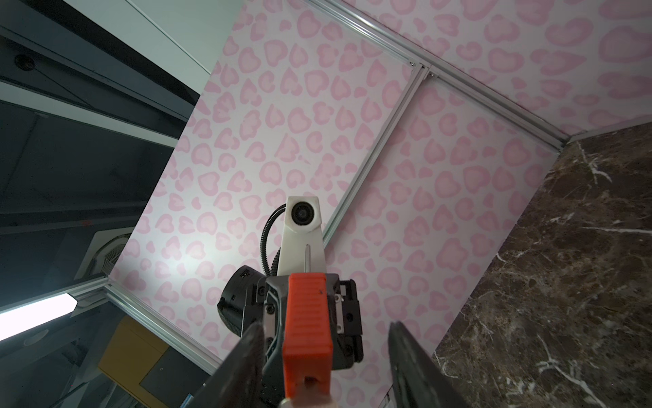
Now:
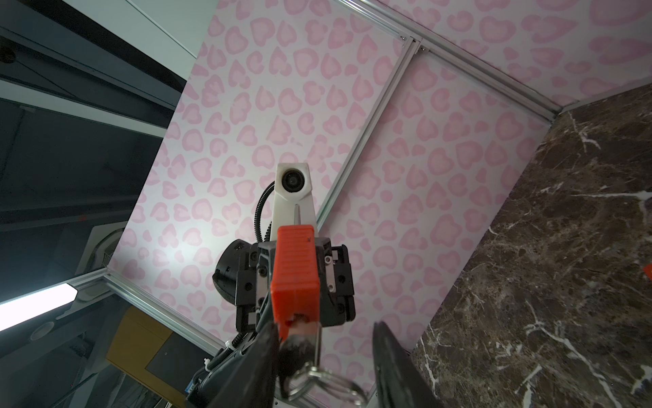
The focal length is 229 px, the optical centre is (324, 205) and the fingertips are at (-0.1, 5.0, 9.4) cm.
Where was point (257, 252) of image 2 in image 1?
[265, 287]
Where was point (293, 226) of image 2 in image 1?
[305, 274]
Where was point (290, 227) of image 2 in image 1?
[302, 275]
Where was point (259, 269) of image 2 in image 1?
[267, 307]
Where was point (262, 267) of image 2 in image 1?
[269, 304]
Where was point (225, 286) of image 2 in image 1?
[229, 314]
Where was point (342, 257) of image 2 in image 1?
[350, 293]
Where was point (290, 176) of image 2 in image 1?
[300, 209]
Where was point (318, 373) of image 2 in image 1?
out of view
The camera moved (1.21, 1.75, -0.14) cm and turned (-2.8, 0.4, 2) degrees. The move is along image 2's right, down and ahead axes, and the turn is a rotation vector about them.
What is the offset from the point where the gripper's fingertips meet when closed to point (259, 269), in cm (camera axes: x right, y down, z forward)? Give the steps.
Same point in image 1: (267, 307)
Lens distortion: small, but non-square pixels can throw off triangulation
Estimated depth ≈ 18.6 cm
Right of the camera ≈ -5.2 cm
Down from the camera ≈ 4.9 cm
From the fingertips = (right, down, depth) - fingertips = (-5.2, 4.9, 18.6) - (-0.1, 5.0, 9.4) = (-5.1, -0.1, 9.2) cm
Between the fingers? no
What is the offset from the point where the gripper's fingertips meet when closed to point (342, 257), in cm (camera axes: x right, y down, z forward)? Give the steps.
Same point in image 1: (350, 293)
Lens distortion: small, but non-square pixels can throw off triangulation
Estimated depth ≈ 22.4 cm
Right of the camera ≈ 1.8 cm
Down from the camera ≈ 4.8 cm
From the fingertips = (right, down, depth) - fingertips = (1.8, 4.8, 22.4) - (-0.1, 5.0, 9.4) = (1.9, -0.2, 13.0) cm
Between the fingers? no
